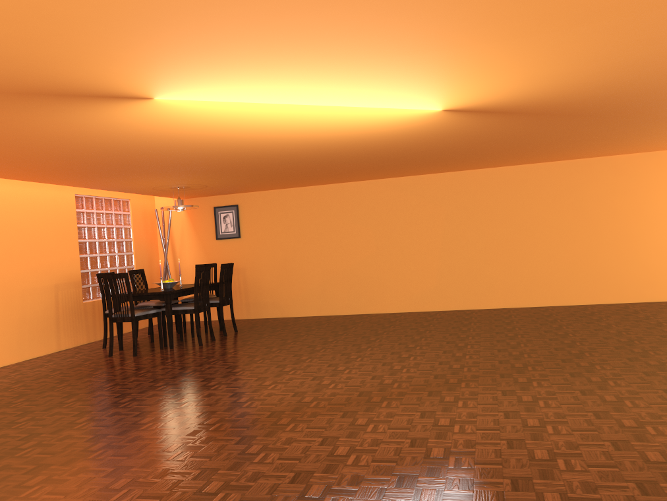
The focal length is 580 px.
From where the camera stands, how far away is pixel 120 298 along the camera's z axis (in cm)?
597

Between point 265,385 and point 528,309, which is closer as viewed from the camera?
point 265,385

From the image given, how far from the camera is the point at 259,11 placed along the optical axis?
196 cm

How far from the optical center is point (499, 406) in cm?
310

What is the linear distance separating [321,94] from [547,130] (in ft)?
8.00

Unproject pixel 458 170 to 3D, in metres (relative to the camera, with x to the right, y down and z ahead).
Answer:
(1.53, -0.98, 7.15)

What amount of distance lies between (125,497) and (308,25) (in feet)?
6.28

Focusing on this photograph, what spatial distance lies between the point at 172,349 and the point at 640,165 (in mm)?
5562

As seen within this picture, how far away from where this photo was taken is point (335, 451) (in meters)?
2.60

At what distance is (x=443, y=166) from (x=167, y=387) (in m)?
3.93

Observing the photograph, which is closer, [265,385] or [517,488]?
[517,488]

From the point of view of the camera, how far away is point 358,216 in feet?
24.8

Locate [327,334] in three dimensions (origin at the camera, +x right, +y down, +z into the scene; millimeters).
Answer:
(-65, 869, 6067)

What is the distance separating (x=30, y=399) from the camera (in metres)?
4.08

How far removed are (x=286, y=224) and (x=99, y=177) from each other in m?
2.81

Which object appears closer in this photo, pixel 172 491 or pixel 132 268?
pixel 172 491

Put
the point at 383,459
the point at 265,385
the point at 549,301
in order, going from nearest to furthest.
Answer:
1. the point at 383,459
2. the point at 265,385
3. the point at 549,301

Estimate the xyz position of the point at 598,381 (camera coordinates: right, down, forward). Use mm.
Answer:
(1568, 771, 3458)

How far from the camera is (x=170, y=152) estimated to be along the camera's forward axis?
14.6ft

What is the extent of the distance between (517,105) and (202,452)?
9.03 ft

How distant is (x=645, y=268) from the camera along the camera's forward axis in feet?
22.1

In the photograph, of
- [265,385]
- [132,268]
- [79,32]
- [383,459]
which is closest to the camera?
[79,32]

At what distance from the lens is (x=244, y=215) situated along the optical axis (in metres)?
7.95
